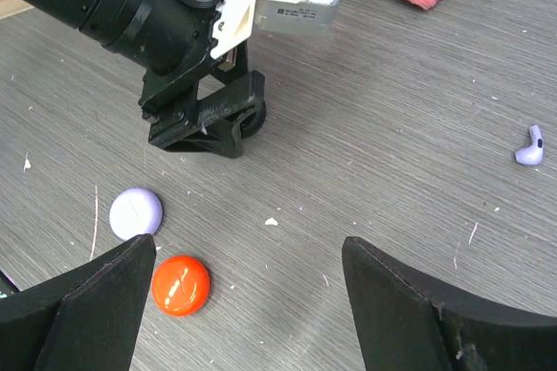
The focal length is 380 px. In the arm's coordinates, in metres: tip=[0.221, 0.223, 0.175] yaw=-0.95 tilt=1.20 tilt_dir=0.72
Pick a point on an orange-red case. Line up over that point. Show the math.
Orange-red case: pixel (181, 285)
Where the gripper would land: (301, 282)
Offset right in the image ≈ -0.093 m
Offset up in the image ≈ -0.003 m
Image right, in the arm's axes = (cos(yaw), sin(yaw)) = (cos(-0.95), sin(-0.95)) = (0.582, -0.813)
Image up, in the arm's axes = (-sin(yaw), cos(yaw)) = (0.813, 0.582)
Move = offset right · image right + offset up · image up = -0.093 · (0.582, -0.813) + (-0.003) · (0.813, 0.582) = (-0.057, 0.074) m
New position = tip + move = (0.221, 0.223) + (-0.057, 0.074) = (0.164, 0.297) m
Distance to move = √((-0.057)² + 0.074²) = 0.093 m
Lined up to begin with (within 0.02 m)? 0.093 ≥ 0.02, so no
